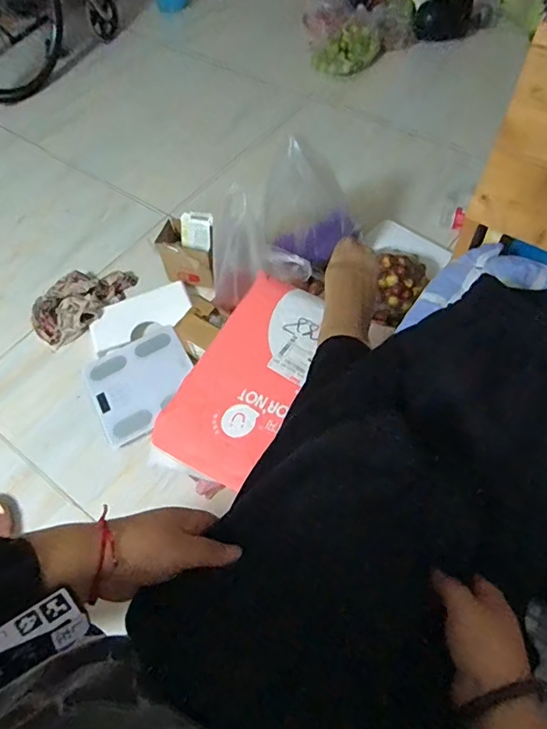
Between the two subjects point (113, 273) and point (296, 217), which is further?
point (113, 273)

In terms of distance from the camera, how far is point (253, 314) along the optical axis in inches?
36.92

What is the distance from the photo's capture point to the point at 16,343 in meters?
1.308

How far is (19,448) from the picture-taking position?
1.136 metres

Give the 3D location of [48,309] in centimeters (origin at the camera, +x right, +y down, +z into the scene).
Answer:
(-60.0, -14.7, 129.4)

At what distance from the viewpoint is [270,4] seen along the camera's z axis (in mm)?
2024

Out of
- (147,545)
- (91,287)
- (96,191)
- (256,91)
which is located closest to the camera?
(147,545)

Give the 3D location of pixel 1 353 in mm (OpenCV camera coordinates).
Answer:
(-725, -28, 1294)

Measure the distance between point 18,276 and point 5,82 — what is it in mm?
1050

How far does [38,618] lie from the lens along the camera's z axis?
0.988ft

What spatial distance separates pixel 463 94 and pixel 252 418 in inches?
59.52

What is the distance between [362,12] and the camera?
5.985 feet

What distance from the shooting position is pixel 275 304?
0.937 meters

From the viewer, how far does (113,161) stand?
179.5 centimetres

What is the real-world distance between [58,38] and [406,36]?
1409 mm

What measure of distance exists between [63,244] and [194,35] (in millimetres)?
1192

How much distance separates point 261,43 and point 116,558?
2143 mm

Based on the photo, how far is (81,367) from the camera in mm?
1242

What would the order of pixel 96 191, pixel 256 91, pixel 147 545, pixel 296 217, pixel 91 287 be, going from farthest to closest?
pixel 256 91
pixel 96 191
pixel 91 287
pixel 296 217
pixel 147 545

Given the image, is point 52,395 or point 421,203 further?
point 421,203

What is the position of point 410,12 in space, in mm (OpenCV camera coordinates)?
(526, -1354, 1866)

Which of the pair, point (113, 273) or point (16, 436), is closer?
point (16, 436)

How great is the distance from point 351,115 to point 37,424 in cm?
148.2
